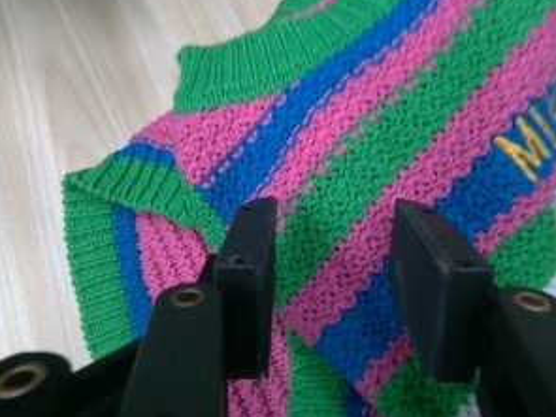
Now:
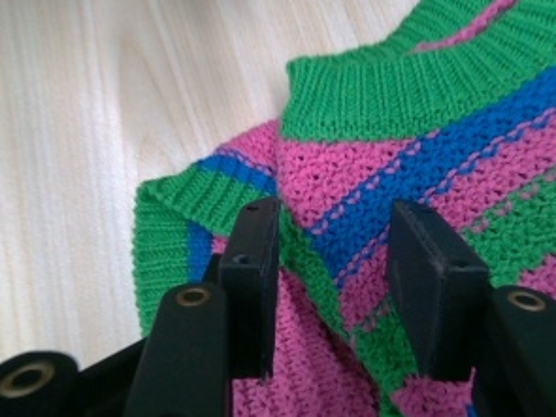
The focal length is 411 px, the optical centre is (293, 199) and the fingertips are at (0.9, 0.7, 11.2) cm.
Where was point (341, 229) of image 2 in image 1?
[229, 180]
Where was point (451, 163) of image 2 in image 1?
[310, 102]
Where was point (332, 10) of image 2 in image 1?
[222, 8]
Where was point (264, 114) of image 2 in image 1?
[171, 105]
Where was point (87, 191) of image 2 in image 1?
[27, 197]
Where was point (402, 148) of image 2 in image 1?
[271, 101]
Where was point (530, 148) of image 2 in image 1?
[372, 79]
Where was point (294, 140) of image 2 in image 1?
[183, 113]
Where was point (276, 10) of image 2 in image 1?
[175, 17]
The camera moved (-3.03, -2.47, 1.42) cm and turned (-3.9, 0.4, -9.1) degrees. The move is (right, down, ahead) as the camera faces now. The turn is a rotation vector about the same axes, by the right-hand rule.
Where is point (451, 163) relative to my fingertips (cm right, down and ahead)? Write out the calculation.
Same point in image 1: (310, 102)
Lens distortion: small
Without the rotation = (310, 102) rotated by (3.9, -0.4, 9.1) degrees = (325, 76)
Disparity in x = 325 − 451 = -126 px
Pixels from centre = 325 − 293 = 32 px
Depth = (focal length × move right − pixels from centre × move ahead) / disparity = (411 × (-3.03) − 32 × 1.42) / (-126) = (-1245.33 − 45.44) / (-126) = -1290.77 / (-126) = 10.2 cm
Right of the camera = (x − centre x) × depth / focal length = (451 − 293) × 10.2 / 411 = 3.9 cm
Down from the camera = (y − centre y) × depth / focal length = (163 − 199) × 10.2 / 411 = -0.9 cm
From the fingertips = (right, down, depth) − fingertips = (3.9, -0.9, 10.2) − (0.9, 0.7, 11.2) = (3.0, -1.6, -1.0) cm
Would the fingertips close on that exact spot? no
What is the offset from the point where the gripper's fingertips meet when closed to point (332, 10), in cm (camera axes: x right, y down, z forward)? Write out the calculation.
Same point in image 1: (222, 8)
Lens distortion: small
Without the rotation = (222, 8) rotated by (3.9, -0.4, 9.1) degrees = (251, -37)
Disparity in x = 251 − 332 = -81 px
Pixels from centre = 251 − 293 = -42 px
Depth = (focal length × move right − pixels from centre × move ahead) / disparity = (411 × (-3.03) − (-42) × 1.42) / (-81) = (-1245.33 − (-59.64)) / (-81) = -1185.69 / (-81) = 14.6 cm
Right of the camera = (x − centre x) × depth / focal length = (332 − 293) × 14.6 / 411 = 1.4 cm
Down from the camera = (y − centre y) × depth / focal length = (10 − 199) × 14.6 / 411 = -6.7 cm
From the fingertips = (right, down, depth) − fingertips = (1.4, -6.7, 14.6) − (0.9, 0.7, 11.2) = (0.5, -7.4, 3.4) cm
Would the fingertips close on that exact spot? no
